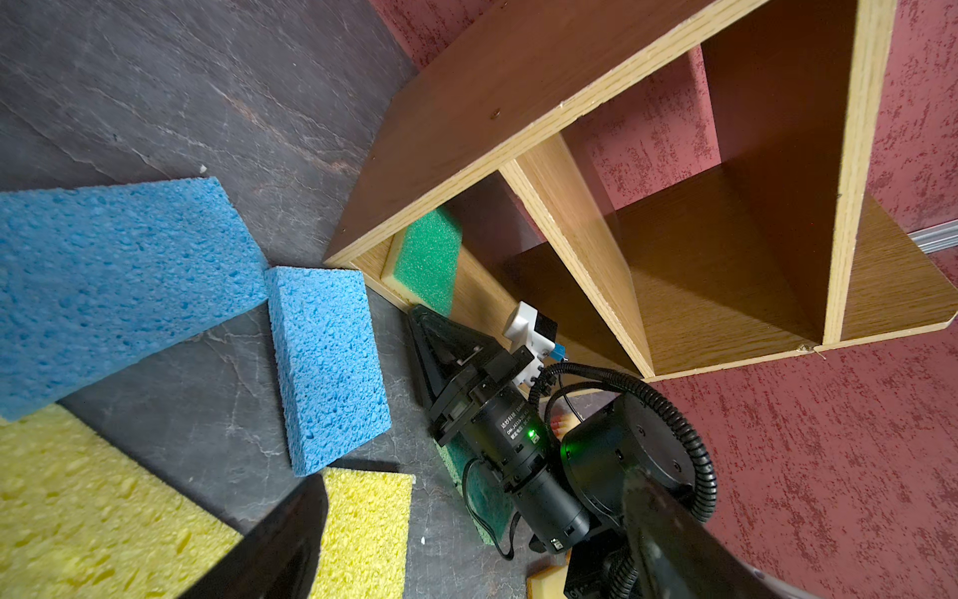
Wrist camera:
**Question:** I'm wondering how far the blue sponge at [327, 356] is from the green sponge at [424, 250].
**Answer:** approx 130mm

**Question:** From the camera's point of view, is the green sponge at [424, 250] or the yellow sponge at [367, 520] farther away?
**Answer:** Probably the green sponge.

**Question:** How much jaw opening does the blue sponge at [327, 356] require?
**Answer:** It's about 75mm across.

